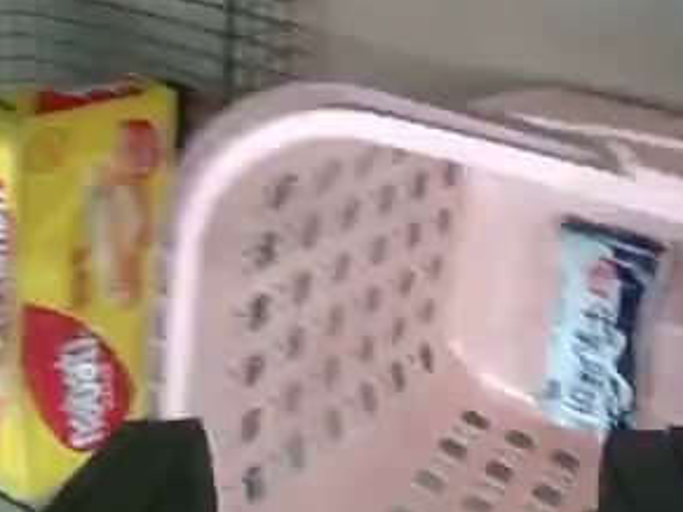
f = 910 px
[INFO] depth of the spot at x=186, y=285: 10.8 inches
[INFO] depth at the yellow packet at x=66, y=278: 18.1 inches
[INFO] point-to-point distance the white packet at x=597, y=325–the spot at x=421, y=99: 5.0 inches
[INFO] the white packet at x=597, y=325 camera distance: 14.6 inches
